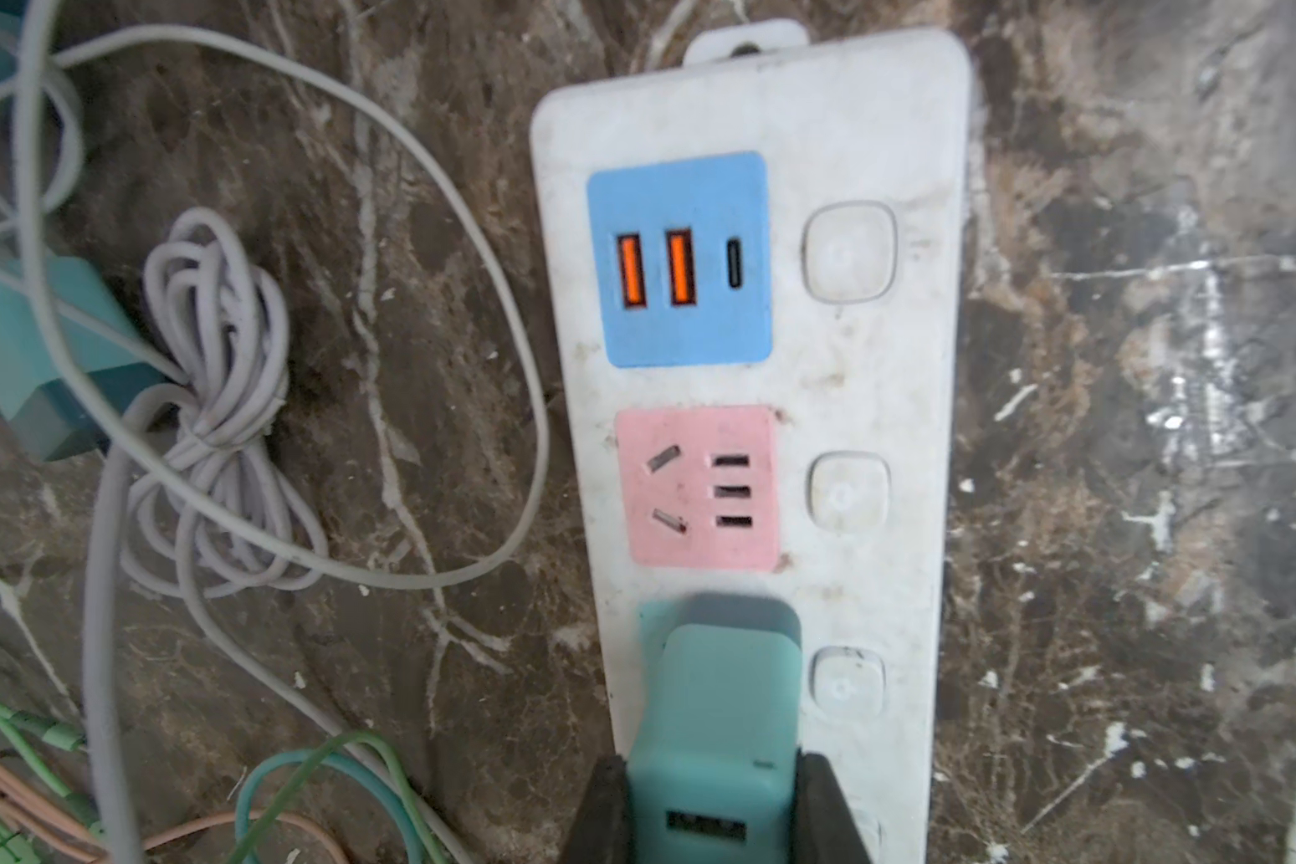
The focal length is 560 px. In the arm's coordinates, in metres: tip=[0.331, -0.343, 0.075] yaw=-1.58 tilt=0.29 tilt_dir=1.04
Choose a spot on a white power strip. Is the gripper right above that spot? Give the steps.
White power strip: at (752, 184)
Going straight down, the gripper lands at: (710, 781)
Offset right in the image ≈ -0.001 m
Offset up in the image ≈ 0.090 m
Image right, in the arm's axes = (cos(yaw), sin(yaw)) = (cos(-1.58), sin(-1.58)) = (-0.009, -1.000)
Image up, in the arm's axes = (-sin(yaw), cos(yaw)) = (1.000, -0.009)
Move = offset right * image right + offset up * image up = -0.001 * (-0.009, -1.000) + 0.090 * (1.000, -0.009) = (0.090, 0.000) m
New position = tip + move = (0.331, -0.343) + (0.090, 0.000) = (0.421, -0.343) m
Distance to move = sqrt(0.090^2 + 0.000^2) = 0.090 m
Lined up (within 0.02 m)? 0.090 >= 0.02, so no
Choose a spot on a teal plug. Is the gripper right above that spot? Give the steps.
Teal plug: at (691, 766)
Going straight down, the gripper lands at: (710, 781)
Offset right in the image ≈ 0.001 m
Offset up in the image ≈ 0.015 m
Image right, in the arm's axes = (cos(yaw), sin(yaw)) = (cos(-1.58), sin(-1.58)) = (-0.009, -1.000)
Image up, in the arm's axes = (-sin(yaw), cos(yaw)) = (1.000, -0.009)
Move = offset right * image right + offset up * image up = 0.001 * (-0.009, -1.000) + 0.015 * (1.000, -0.009) = (0.015, -0.001) m
New position = tip + move = (0.331, -0.343) + (0.015, -0.001) = (0.346, -0.344) m
Distance to move = sqrt(0.015^2 + (-0.001)^2) = 0.015 m
Lined up (within 0.02 m)? 0.015 < 0.02, so yes
